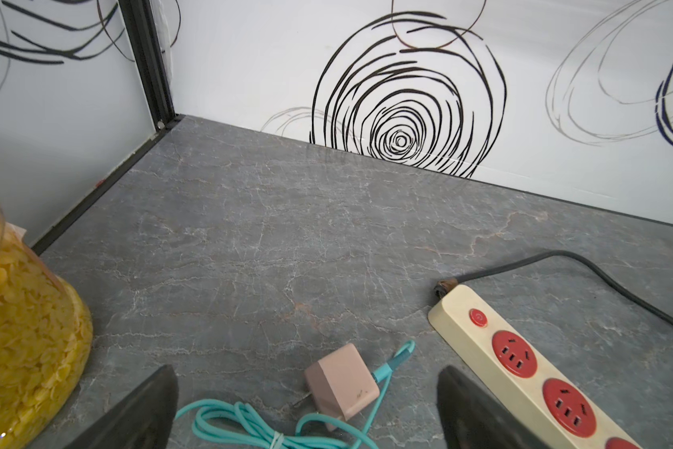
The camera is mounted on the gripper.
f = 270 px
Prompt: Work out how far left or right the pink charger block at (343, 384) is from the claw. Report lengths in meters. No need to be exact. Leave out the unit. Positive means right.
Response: 0.03

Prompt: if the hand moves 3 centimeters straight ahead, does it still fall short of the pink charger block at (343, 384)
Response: yes

